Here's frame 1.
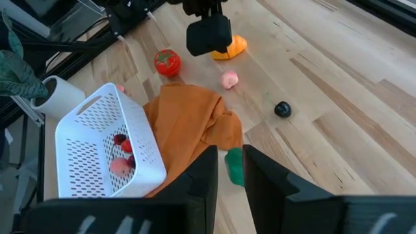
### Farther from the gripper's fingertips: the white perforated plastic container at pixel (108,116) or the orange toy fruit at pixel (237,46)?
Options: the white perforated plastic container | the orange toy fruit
the white perforated plastic container

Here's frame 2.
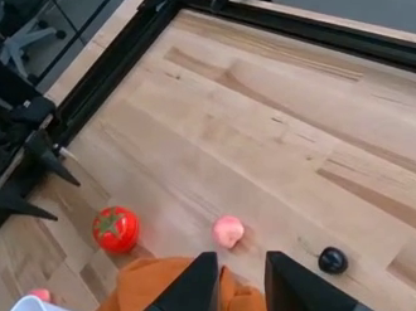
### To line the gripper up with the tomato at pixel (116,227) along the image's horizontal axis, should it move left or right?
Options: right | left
left

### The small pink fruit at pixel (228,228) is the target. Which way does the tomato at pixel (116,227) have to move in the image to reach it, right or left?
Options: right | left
right

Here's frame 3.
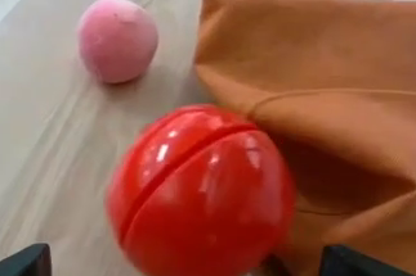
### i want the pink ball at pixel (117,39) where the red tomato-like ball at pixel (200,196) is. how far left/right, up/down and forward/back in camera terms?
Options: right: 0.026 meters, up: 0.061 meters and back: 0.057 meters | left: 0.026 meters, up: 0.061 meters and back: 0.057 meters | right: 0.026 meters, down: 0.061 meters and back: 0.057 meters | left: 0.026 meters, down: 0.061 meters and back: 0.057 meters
right: 0.026 meters, down: 0.061 meters and back: 0.057 meters

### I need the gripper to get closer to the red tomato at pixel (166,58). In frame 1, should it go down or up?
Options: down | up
up

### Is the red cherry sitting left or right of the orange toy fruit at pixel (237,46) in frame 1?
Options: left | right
left

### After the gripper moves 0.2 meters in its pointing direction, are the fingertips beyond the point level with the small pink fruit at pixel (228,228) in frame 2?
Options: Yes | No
No

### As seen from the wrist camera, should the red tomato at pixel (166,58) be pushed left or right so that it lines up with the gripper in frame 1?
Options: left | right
right

